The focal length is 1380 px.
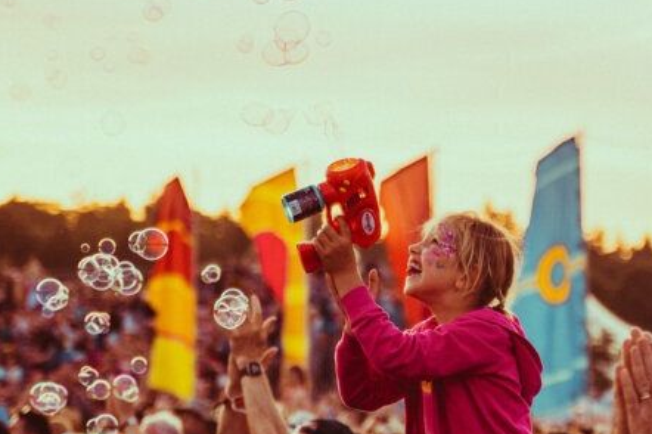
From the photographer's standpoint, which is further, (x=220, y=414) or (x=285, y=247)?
(x=285, y=247)

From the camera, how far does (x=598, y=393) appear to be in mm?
57491

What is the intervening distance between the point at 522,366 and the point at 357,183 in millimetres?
708

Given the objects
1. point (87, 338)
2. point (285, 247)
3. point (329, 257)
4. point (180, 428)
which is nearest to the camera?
point (329, 257)

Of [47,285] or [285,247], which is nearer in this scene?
[47,285]

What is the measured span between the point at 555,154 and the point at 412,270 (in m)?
9.17

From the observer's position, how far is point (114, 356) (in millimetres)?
26965

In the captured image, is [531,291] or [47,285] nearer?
[47,285]

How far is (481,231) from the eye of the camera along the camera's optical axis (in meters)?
4.11

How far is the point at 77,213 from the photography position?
15899 mm

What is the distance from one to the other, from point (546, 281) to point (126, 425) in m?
5.50

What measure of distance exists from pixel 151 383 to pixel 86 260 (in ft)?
21.6

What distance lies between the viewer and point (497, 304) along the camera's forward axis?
413cm

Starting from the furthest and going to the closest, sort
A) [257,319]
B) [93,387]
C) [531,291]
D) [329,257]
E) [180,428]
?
[531,291] → [180,428] → [93,387] → [257,319] → [329,257]

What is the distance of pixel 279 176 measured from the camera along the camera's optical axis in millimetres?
14961

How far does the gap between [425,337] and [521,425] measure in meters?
0.38

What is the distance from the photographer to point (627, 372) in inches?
107

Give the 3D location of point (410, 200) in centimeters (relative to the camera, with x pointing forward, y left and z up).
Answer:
(1301, -80, 16)

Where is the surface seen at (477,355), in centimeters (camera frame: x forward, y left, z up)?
(373, -41, -38)

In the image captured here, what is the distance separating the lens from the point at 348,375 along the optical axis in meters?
4.18

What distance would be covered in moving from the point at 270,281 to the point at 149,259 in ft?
27.9

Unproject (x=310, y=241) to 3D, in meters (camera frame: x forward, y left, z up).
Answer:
(3.97, 0.04, -0.07)

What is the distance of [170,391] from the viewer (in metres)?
14.3
